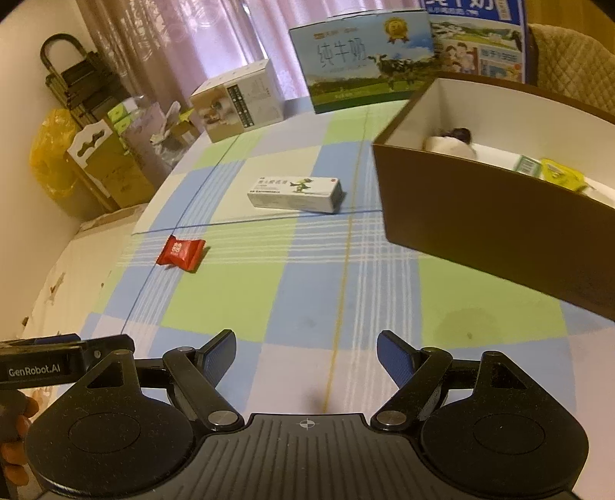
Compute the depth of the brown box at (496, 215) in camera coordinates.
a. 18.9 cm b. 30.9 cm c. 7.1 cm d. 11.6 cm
a. 18.9 cm
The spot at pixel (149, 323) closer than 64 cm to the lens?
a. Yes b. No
a. Yes
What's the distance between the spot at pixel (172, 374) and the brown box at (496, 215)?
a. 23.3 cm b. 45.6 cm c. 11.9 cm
a. 23.3 cm
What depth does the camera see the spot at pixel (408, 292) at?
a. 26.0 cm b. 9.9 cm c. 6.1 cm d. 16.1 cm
a. 26.0 cm
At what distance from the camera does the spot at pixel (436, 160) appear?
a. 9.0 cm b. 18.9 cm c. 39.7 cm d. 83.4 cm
b. 18.9 cm
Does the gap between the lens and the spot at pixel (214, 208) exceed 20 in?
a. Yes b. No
b. No
